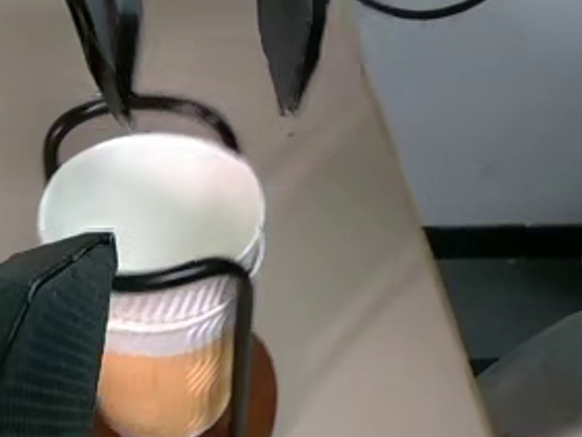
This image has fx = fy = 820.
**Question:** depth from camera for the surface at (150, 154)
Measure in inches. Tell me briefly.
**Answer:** Measured from the camera, the surface at (150, 154) is 10.9 in away.

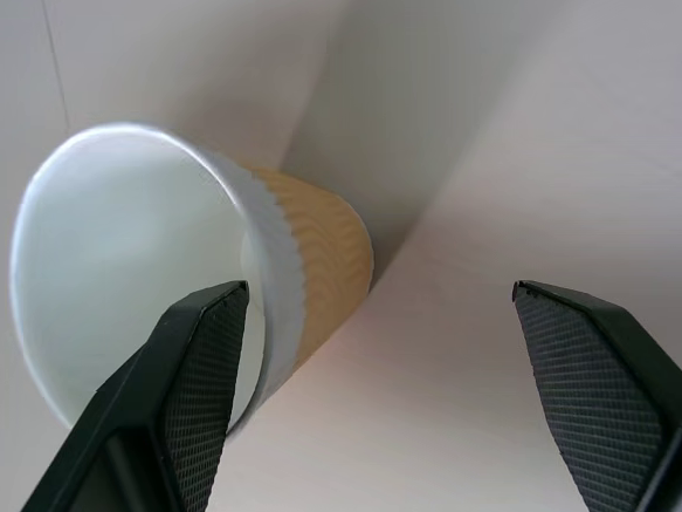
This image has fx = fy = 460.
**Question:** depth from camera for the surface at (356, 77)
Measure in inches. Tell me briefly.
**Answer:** Measured from the camera, the surface at (356, 77) is 6.3 in away.

